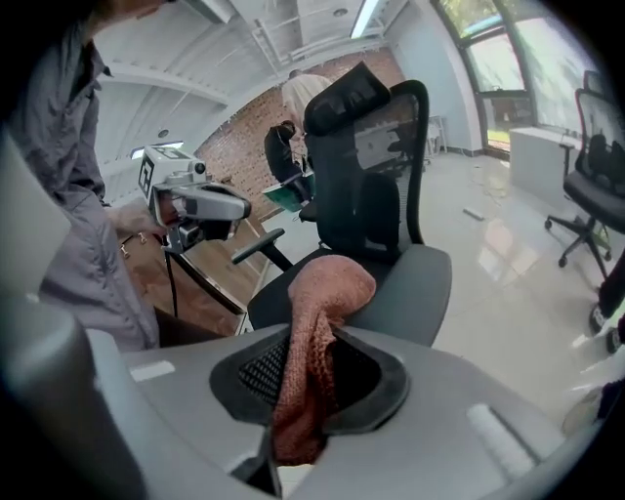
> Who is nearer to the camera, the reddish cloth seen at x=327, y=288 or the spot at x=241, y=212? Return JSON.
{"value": "reddish cloth seen at x=327, y=288"}
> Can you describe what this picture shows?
A gripper camera's view of a cloth held in front of an office chair, with a person holding a handheld device on the left and other people and chairs in a bright room.
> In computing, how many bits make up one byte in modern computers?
Eight bits
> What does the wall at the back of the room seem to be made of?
It seems to be made of brick.
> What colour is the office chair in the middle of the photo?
The office chair is black and dark grey.
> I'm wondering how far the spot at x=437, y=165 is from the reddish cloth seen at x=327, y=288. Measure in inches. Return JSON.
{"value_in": 112}
